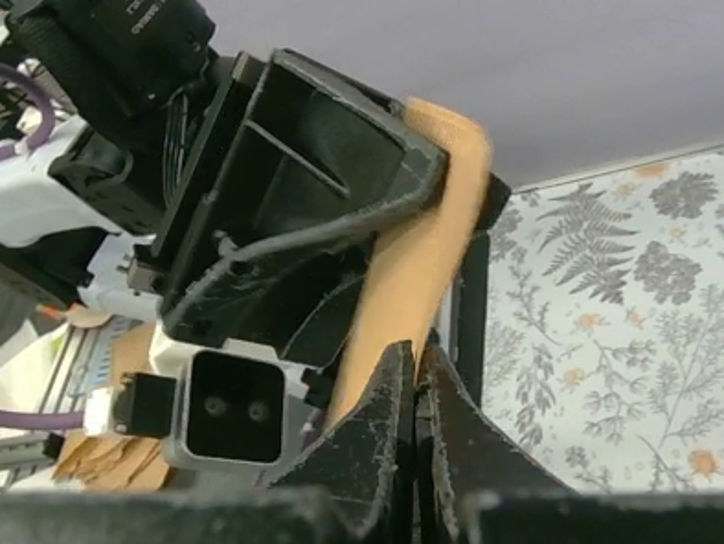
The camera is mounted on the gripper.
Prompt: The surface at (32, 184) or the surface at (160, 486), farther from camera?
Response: surface at (160, 486)

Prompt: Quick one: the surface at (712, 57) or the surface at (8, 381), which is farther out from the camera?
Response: surface at (8, 381)

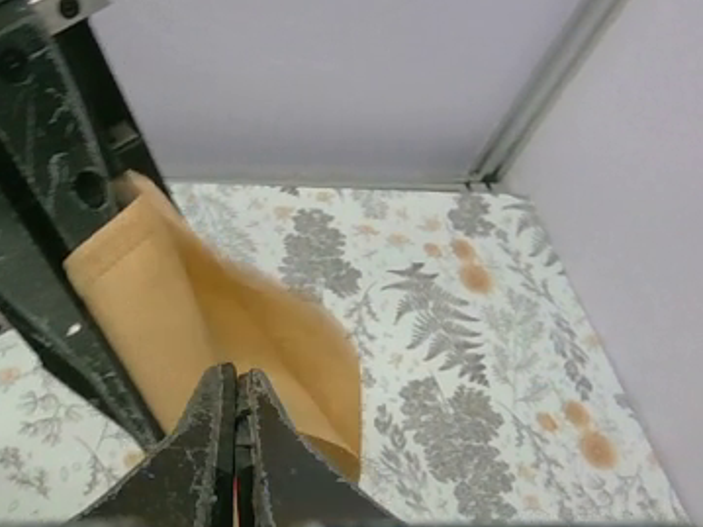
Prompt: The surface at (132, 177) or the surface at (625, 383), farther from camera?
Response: surface at (625, 383)

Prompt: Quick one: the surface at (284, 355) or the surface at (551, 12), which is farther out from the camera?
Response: surface at (551, 12)

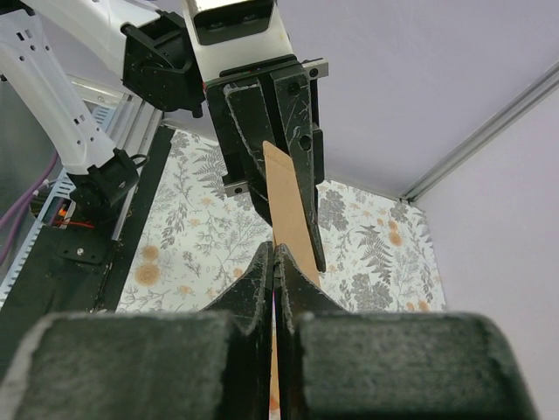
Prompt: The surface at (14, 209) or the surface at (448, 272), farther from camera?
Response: surface at (448, 272)

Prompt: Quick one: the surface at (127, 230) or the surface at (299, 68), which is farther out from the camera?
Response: surface at (127, 230)

